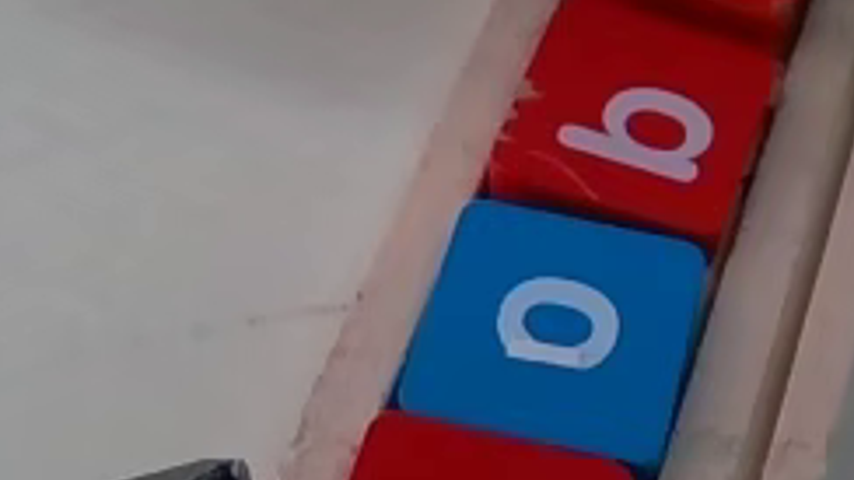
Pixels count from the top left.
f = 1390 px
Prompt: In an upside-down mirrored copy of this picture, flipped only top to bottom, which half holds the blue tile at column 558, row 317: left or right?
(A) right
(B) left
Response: (A)

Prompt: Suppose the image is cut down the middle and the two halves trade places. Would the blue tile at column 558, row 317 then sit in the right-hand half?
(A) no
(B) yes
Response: (A)

